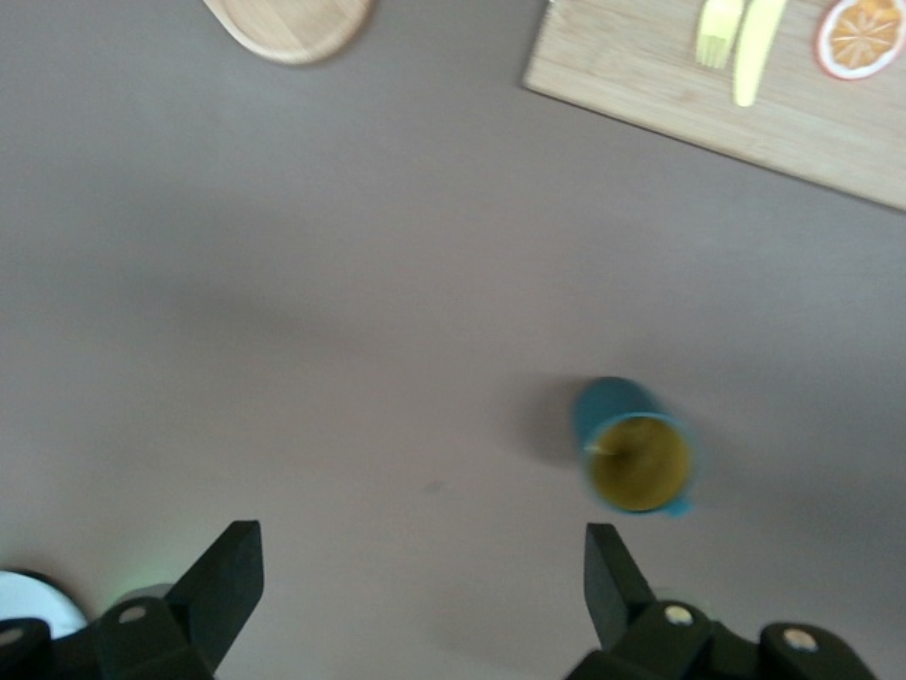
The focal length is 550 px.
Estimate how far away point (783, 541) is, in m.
0.51
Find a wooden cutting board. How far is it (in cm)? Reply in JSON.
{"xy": [615, 57], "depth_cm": 41.6}
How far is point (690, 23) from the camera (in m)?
0.41
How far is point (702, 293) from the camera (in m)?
0.46
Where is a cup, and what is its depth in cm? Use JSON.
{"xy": [637, 452], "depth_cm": 46.8}
